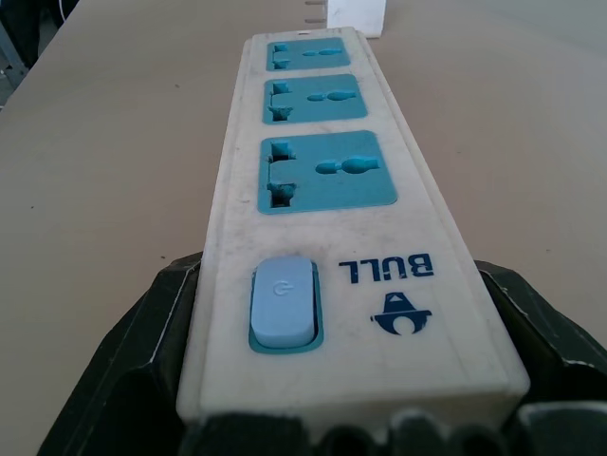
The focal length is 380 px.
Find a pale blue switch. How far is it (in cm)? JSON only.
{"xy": [283, 284], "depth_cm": 6.9}
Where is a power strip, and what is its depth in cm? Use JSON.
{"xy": [334, 239], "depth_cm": 8.0}
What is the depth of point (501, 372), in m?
0.060
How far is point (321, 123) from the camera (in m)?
0.115
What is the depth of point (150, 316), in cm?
6.6
